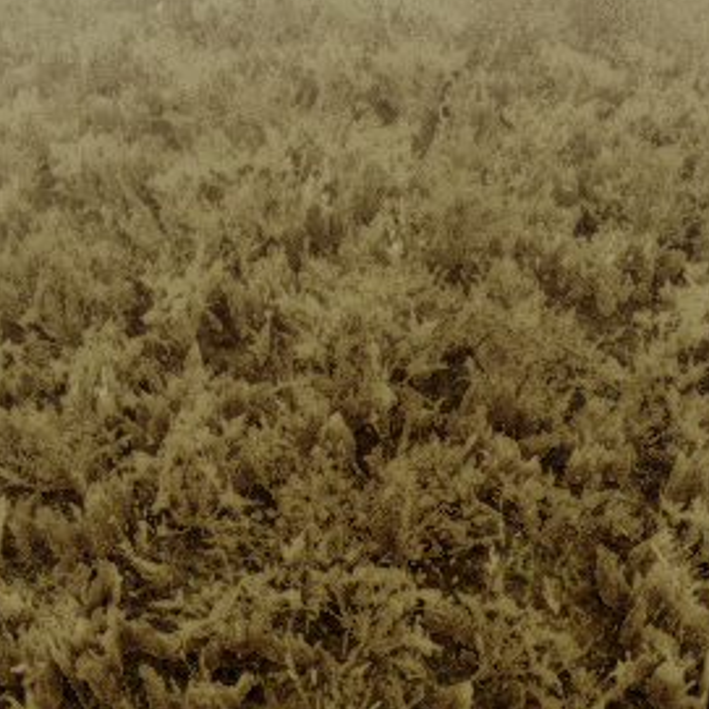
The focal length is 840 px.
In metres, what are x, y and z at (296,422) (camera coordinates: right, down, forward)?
(-0.29, 0.29, 4.06)

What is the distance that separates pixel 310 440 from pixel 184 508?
25.9 inches

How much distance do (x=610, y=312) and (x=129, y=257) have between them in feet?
9.02

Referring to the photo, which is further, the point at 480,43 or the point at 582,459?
the point at 480,43

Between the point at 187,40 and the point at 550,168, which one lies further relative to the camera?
the point at 187,40

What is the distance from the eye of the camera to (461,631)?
11.7 ft

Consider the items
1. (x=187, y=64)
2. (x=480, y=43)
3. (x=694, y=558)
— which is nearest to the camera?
(x=694, y=558)

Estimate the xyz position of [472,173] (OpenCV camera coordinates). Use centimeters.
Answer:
(71, -115, 524)

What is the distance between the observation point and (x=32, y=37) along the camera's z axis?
626 centimetres

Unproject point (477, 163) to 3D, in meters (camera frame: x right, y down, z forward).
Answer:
(0.78, -1.26, 5.44)

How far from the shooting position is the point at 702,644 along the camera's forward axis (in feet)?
11.4

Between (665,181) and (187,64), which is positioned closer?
(665,181)

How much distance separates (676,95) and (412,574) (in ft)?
13.2

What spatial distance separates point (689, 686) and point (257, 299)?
2.47 metres

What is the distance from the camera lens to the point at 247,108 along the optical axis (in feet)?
17.2

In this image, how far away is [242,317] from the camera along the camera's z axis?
4498mm

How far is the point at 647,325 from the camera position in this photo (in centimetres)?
449

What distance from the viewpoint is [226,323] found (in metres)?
4.65

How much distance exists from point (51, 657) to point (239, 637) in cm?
73

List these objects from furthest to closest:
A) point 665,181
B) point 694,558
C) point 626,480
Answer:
point 665,181 > point 626,480 > point 694,558

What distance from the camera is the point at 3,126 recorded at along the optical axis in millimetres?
5440

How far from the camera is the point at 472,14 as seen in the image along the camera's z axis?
6219mm

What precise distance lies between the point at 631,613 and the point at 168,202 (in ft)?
10.4
